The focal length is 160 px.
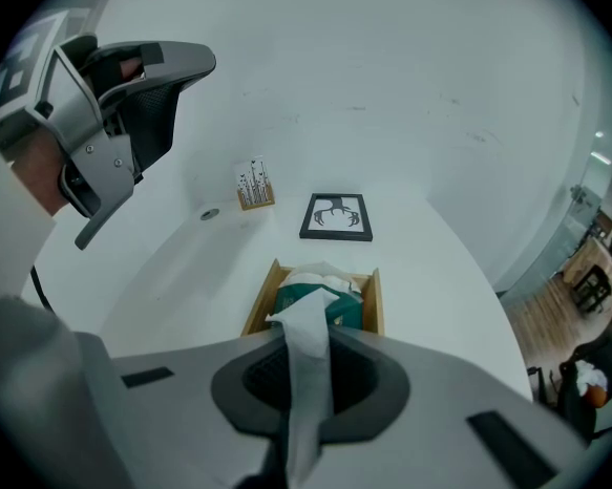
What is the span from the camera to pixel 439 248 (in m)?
0.28

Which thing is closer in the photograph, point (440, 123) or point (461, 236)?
point (440, 123)

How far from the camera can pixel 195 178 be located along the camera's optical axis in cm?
47.3

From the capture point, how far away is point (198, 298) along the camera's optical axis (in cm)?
25.2

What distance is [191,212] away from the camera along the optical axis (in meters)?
0.57

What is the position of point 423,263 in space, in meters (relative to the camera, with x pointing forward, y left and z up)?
(0.254, -0.222, -0.036)

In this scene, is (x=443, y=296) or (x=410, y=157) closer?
(x=443, y=296)

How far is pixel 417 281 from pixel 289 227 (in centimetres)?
29.0

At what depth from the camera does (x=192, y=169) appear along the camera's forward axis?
1.482ft

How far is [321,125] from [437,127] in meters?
0.31

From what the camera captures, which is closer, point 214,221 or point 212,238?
point 212,238

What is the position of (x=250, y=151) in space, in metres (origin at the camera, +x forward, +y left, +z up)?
(0.406, 0.160, 0.264)

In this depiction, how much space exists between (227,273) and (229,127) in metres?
0.39

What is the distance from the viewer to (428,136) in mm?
303

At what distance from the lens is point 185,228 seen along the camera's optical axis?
1.414ft

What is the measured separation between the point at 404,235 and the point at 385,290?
0.15m

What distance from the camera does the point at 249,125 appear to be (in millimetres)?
359
